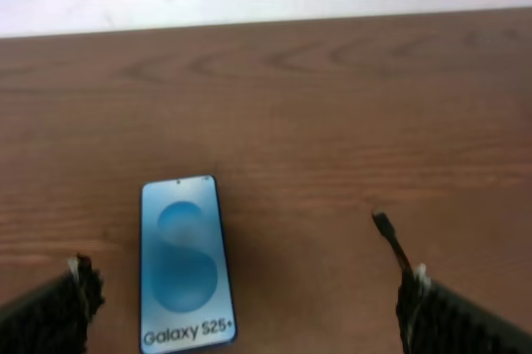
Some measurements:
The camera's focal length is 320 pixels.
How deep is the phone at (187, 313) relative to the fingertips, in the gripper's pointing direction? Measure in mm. About 110 mm.
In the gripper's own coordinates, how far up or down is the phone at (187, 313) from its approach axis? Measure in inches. 5.4 in down.
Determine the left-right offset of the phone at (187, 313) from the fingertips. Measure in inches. 2.0 in to the left.
